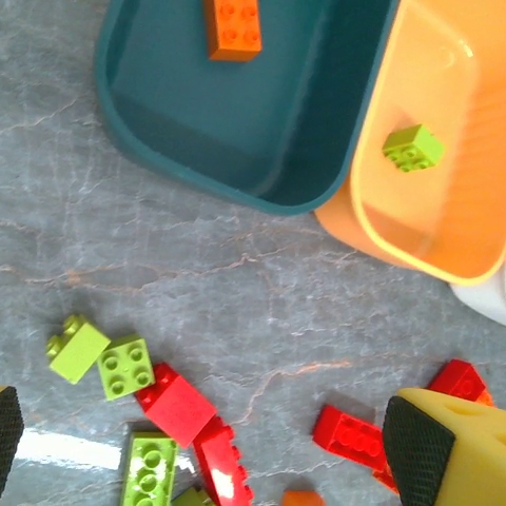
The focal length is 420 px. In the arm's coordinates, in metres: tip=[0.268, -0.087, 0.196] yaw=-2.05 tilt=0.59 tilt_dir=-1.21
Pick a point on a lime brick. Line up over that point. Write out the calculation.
Lime brick: at (72, 352)
Where the gripper would land: (87, 302)
Offset right in the picture ~ -0.014 m
Offset up in the picture ~ -0.023 m
Picture right, in the arm's axes = (cos(yaw), sin(yaw)) = (cos(-2.05), sin(-2.05)) = (-0.461, -0.887)
Picture up, in the arm's axes = (-sin(yaw), cos(yaw)) = (0.887, -0.461)
Move = offset right * picture right + offset up * picture up = -0.014 * (-0.461, -0.887) + (-0.023) * (0.887, -0.461) = (-0.014, 0.023) m
Goal = tip + move = (0.268, -0.087) + (-0.014, 0.023) = (0.254, -0.064) m
Length of the move = sqrt((-0.014)**2 + 0.023**2) = 0.027 m
Already lined up (within 0.02 m)? 0.027 >= 0.02, so no
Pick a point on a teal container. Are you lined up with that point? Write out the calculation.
Teal container: at (259, 132)
Where the gripper would land: (87, 302)
Offset right in the picture ~ 0.126 m
Offset up in the picture ~ 0.118 m
Picture right, in the arm's axes = (cos(yaw), sin(yaw)) = (cos(-2.05), sin(-2.05)) = (-0.461, -0.887)
Picture up, in the arm's axes = (-sin(yaw), cos(yaw)) = (0.887, -0.461)
Move = offset right * picture right + offset up * picture up = 0.126 * (-0.461, -0.887) + 0.118 * (0.887, -0.461) = (0.047, -0.166) m
Goal = tip + move = (0.268, -0.087) + (0.047, -0.166) = (0.315, -0.253) m
Length of the move = sqrt(0.047**2 + (-0.166)**2) = 0.173 m
Lined up (within 0.02 m)? 0.173 >= 0.02, so no
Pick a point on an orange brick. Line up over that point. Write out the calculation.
Orange brick: at (234, 26)
Where the gripper would land: (87, 302)
Offset right in the picture ~ 0.096 m
Offset up in the picture ~ 0.182 m
Picture right, in the arm's axes = (cos(yaw), sin(yaw)) = (cos(-2.05), sin(-2.05)) = (-0.461, -0.887)
Picture up, in the arm's axes = (-sin(yaw), cos(yaw)) = (0.887, -0.461)
Move = offset right * picture right + offset up * picture up = 0.096 * (-0.461, -0.887) + 0.182 * (0.887, -0.461) = (0.117, -0.169) m
Goal = tip + move = (0.268, -0.087) + (0.117, -0.169) = (0.385, -0.256) m
Length of the move = sqrt(0.117**2 + (-0.169)**2) = 0.206 m
Already lined up (within 0.02 m)? 0.206 >= 0.02, so no
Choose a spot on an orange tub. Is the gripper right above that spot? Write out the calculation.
Orange tub: at (459, 74)
Where the gripper would land: (87, 302)
Offset right in the picture ~ 0.336 m
Offset up in the picture ~ 0.188 m
Picture right, in the arm's axes = (cos(yaw), sin(yaw)) = (cos(-2.05), sin(-2.05)) = (-0.461, -0.887)
Picture up, in the arm's axes = (-sin(yaw), cos(yaw)) = (0.887, -0.461)
Move = offset right * picture right + offset up * picture up = 0.336 * (-0.461, -0.887) + 0.188 * (0.887, -0.461) = (0.012, -0.385) m
Goal = tip + move = (0.268, -0.087) + (0.012, -0.385) = (0.280, -0.472) m
Length of the move = sqrt(0.012**2 + (-0.385)**2) = 0.385 m
Lined up (within 0.02 m)? 0.385 >= 0.02, so no
